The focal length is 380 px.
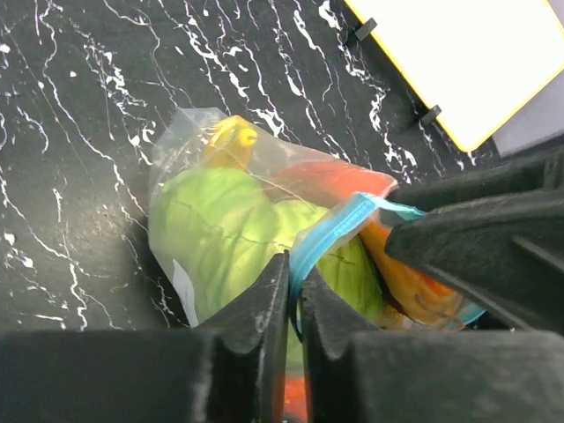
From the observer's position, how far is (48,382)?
1.25 inches

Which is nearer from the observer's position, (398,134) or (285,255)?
(285,255)

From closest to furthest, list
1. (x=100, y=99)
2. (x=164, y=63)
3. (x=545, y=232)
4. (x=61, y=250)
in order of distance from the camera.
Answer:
(x=545, y=232), (x=61, y=250), (x=100, y=99), (x=164, y=63)

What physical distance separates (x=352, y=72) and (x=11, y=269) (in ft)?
1.395

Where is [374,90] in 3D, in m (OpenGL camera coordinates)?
(0.127, 0.164, -0.512)

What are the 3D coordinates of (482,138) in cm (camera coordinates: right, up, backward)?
(29.3, 10.6, -54.2)

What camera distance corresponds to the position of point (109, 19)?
1.170 feet

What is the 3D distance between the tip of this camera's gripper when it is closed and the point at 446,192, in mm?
62

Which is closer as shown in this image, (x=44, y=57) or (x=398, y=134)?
(x=44, y=57)

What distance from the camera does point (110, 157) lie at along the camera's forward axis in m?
0.335

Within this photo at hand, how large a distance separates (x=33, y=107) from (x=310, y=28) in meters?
0.321

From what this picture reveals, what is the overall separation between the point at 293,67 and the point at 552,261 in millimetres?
398

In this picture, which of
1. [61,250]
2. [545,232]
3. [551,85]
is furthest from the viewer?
[551,85]

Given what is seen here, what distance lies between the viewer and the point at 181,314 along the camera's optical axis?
33.9cm

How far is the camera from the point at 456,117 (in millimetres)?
528

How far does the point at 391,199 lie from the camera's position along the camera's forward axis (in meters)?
0.139

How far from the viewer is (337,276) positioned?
16.5cm

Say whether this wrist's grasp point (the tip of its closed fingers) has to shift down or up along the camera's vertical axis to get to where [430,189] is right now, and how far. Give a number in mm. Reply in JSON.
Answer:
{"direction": "up", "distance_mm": 28}

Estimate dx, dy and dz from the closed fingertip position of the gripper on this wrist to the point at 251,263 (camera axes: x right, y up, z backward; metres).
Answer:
(-0.020, -0.006, -0.043)

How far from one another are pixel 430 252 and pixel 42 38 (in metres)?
0.362

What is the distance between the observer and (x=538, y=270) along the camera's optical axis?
4.25 inches

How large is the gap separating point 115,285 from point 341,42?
15.67 inches

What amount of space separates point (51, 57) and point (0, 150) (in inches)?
3.55

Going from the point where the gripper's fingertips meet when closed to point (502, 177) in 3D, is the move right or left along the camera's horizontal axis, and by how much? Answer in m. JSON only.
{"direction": "right", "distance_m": 0.071}

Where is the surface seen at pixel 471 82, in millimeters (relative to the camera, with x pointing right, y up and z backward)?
(265, 180, -516)

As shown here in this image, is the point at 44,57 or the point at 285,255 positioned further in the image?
the point at 44,57

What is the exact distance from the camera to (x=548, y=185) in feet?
0.406
